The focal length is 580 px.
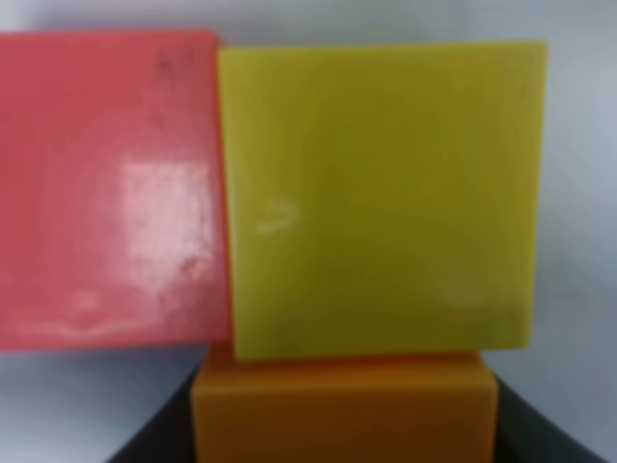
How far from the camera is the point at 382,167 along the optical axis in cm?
8.2

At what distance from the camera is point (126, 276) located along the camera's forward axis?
0.09 m

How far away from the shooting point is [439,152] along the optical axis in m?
0.08

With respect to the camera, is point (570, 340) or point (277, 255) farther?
point (570, 340)

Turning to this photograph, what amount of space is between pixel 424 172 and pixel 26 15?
77mm

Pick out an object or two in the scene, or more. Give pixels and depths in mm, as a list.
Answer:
- red cube (111,183): 91 mm
- orange cube (342,409): 86 mm

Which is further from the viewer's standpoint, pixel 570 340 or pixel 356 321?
pixel 570 340

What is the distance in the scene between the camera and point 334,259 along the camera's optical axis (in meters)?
0.09

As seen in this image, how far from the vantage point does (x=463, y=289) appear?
0.09 meters

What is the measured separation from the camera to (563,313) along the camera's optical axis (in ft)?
0.38

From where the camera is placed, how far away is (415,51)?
8.0cm

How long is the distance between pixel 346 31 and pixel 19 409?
10.1 cm

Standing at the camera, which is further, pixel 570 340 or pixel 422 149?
pixel 570 340

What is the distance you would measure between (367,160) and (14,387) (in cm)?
8.9

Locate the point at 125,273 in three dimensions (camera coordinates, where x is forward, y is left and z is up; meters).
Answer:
(0.094, 0.029, -0.006)

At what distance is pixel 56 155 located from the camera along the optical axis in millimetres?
91

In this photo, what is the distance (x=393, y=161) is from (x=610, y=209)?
54mm

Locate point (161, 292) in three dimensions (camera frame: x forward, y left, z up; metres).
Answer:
(0.094, 0.023, -0.009)
